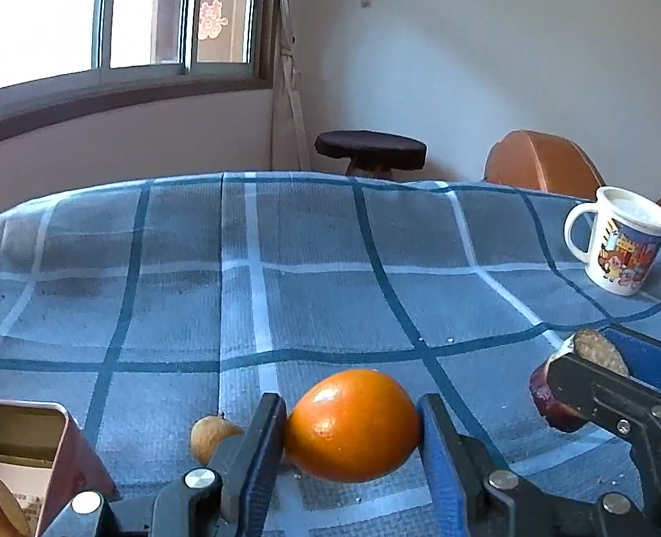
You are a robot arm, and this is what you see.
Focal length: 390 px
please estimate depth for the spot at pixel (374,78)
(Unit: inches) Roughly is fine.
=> 90 inches.
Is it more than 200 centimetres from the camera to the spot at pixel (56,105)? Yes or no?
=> No.
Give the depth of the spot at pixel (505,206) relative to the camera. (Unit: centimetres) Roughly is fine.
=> 40 centimetres.
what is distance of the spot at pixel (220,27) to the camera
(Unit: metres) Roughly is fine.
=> 1.80 metres.
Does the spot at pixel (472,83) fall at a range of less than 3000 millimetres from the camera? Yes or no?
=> Yes.
